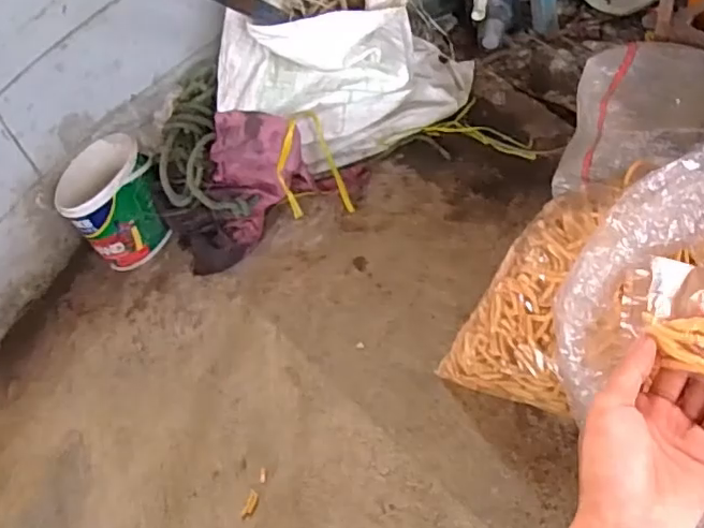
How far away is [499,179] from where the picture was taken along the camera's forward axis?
109.0 cm

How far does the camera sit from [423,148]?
46.03 inches

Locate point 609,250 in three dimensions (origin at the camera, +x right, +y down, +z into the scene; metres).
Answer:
(0.235, -0.016, 0.577)

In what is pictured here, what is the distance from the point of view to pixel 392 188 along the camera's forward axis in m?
1.12

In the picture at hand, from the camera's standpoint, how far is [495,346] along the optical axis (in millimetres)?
764

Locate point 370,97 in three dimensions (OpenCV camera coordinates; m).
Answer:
(0.015, -0.278, 1.093)

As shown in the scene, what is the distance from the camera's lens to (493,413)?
2.713 feet

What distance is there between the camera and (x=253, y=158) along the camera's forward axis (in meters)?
1.08

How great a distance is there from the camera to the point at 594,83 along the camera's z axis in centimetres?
91.7

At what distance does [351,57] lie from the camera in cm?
98.9

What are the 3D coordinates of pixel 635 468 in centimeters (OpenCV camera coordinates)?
(13.7, 9.9, 28.8)

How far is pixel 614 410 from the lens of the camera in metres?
0.31
